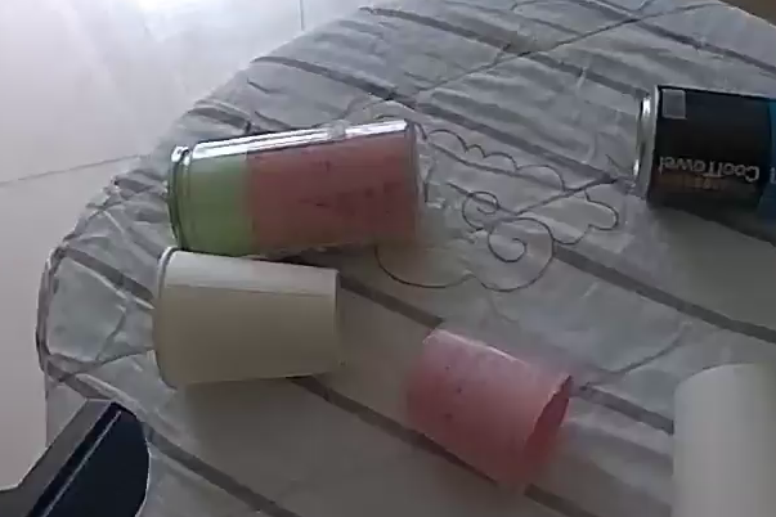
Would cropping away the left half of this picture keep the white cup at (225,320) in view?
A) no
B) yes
A
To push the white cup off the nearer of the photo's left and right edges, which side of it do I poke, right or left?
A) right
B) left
A
